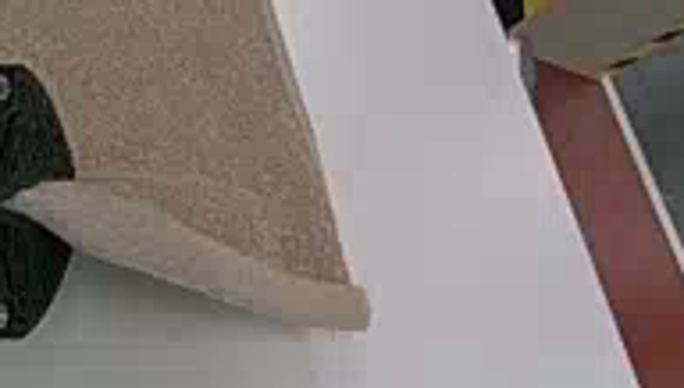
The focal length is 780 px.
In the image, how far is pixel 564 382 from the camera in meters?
0.379

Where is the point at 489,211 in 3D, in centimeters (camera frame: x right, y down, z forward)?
(7.6, 0.9, 40.0)

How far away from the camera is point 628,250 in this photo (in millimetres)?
2532

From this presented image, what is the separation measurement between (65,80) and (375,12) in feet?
0.636

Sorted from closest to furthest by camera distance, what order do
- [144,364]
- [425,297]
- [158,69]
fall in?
[144,364] → [158,69] → [425,297]

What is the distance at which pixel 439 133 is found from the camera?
0.400m

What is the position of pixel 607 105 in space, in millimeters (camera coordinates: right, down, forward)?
(1021, -343, 2984)

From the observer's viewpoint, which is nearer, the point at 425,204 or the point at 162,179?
the point at 162,179

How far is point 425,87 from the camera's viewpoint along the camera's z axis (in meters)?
0.410

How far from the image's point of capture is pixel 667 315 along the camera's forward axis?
2.537 meters

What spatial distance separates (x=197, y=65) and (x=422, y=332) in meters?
0.142

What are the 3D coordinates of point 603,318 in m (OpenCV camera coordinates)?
(0.146, 0.070, 0.433)

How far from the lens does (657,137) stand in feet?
10.620

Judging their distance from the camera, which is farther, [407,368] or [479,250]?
[479,250]

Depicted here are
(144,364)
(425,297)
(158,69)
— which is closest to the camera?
(144,364)

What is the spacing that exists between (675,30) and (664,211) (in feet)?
2.226

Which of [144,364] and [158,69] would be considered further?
[158,69]

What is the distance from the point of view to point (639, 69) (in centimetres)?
347.3

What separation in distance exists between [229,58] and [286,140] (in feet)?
0.134

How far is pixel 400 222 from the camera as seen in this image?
34.7 centimetres

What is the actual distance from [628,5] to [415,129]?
2.289 meters

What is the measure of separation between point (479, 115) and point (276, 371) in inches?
8.93

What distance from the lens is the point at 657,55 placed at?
3.792m
